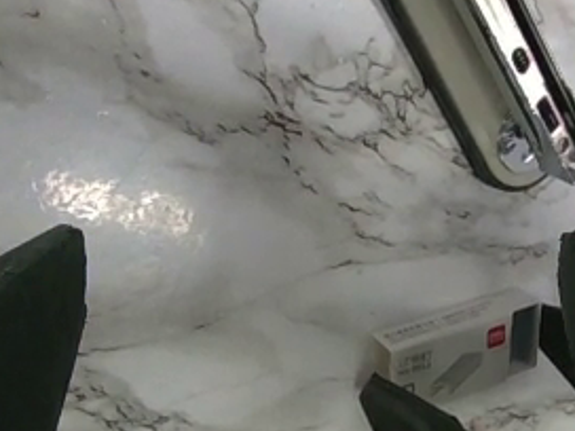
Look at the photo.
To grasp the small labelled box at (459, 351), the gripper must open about 0.03 meters.
